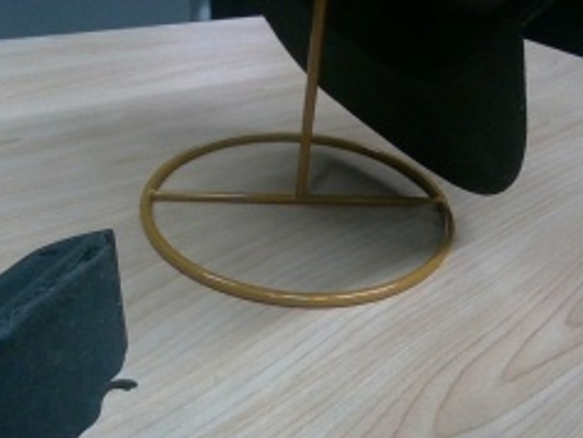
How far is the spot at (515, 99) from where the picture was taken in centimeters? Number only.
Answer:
19.6
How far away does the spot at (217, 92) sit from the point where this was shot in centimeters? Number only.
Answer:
41.2
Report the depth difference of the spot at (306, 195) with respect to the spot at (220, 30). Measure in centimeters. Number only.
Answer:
-27.4
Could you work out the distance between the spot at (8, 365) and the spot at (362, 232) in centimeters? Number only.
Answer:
21.3
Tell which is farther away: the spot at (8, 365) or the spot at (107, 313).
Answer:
spot at (107, 313)
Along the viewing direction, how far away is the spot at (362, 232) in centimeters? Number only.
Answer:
26.5
